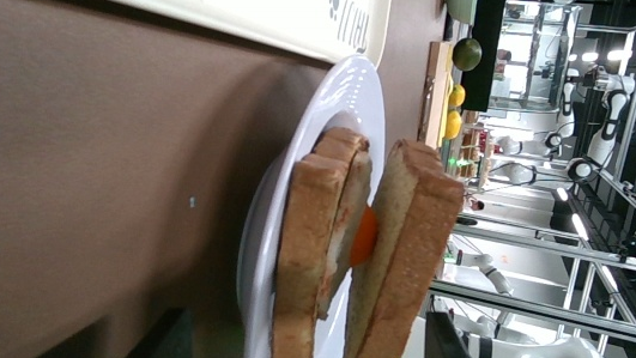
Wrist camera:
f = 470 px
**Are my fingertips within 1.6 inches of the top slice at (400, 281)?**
no

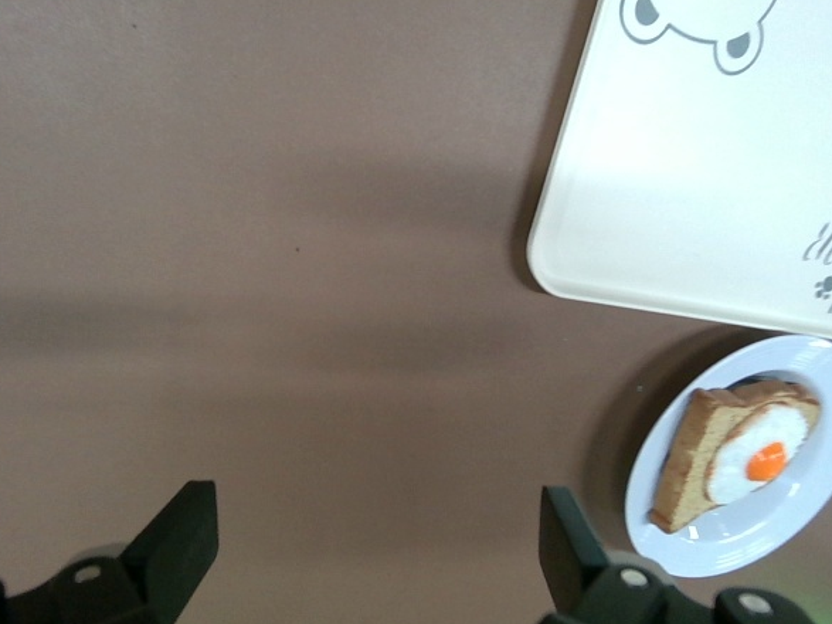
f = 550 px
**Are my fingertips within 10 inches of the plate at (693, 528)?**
no

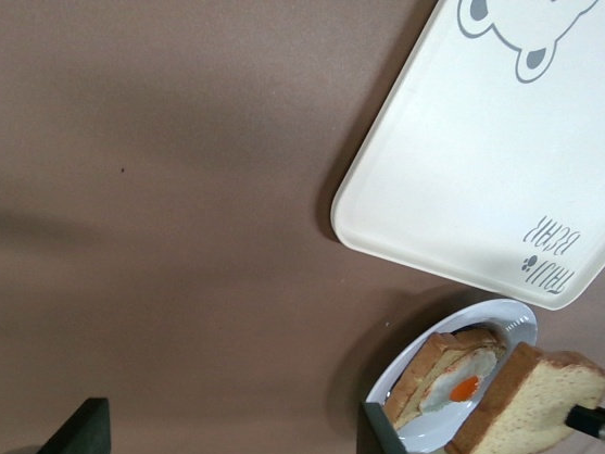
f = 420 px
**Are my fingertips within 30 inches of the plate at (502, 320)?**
yes

